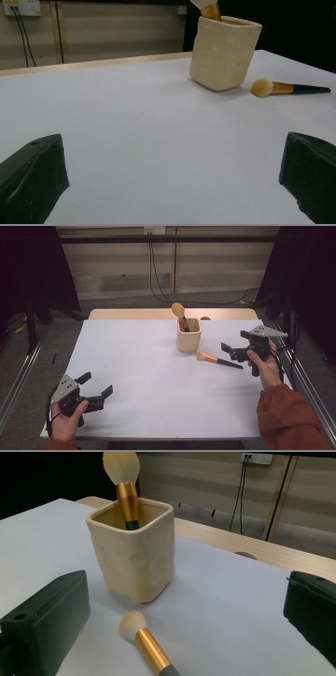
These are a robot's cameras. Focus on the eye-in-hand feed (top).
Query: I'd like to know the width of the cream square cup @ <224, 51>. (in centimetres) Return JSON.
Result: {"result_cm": 9.5}
